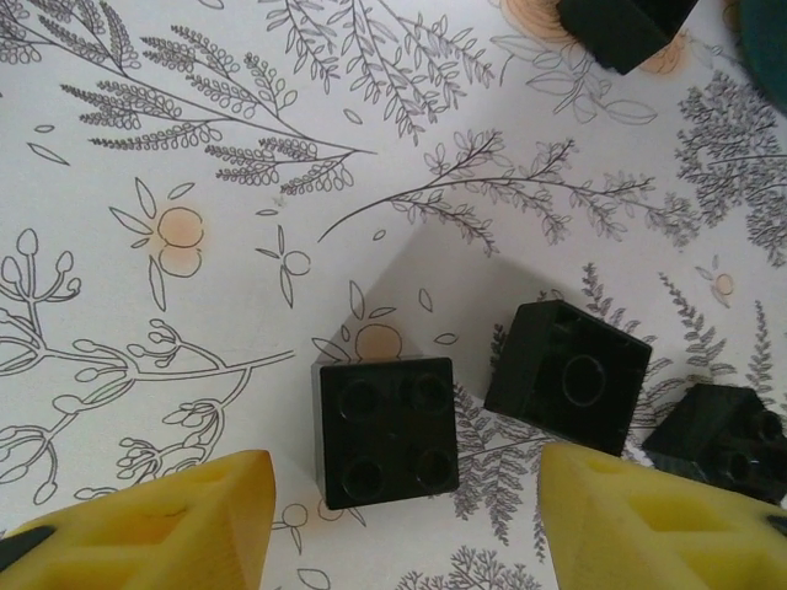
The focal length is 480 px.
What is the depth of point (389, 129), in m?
0.14
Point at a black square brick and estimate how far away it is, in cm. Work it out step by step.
Pixel: (385, 430)
Opposite edges: (381, 361), (389, 500)
Size in pixels = √((389 − 381)² + (500 − 361)²) = 139 px
Actual size ≈ 3.1 cm
Distance from the camera = focal length × actual size ÷ size in pixels = 480 × 3.1 ÷ 139 = 10.7 cm
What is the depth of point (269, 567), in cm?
11.7
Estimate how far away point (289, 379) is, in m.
0.12
